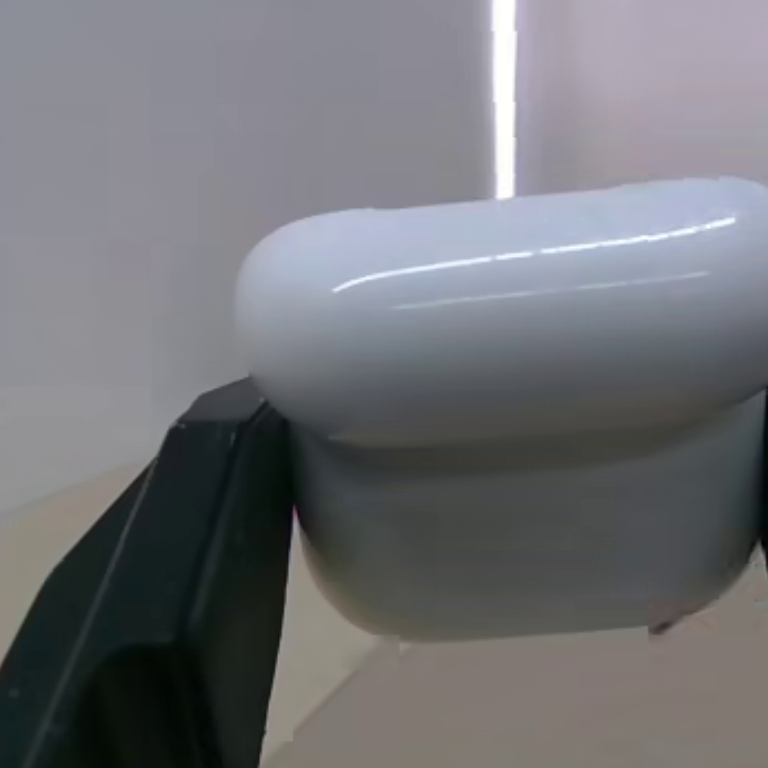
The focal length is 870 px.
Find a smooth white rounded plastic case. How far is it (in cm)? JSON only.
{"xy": [516, 385], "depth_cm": 7.5}
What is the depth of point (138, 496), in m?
0.07
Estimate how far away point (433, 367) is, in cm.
7.4
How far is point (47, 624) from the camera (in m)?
0.06
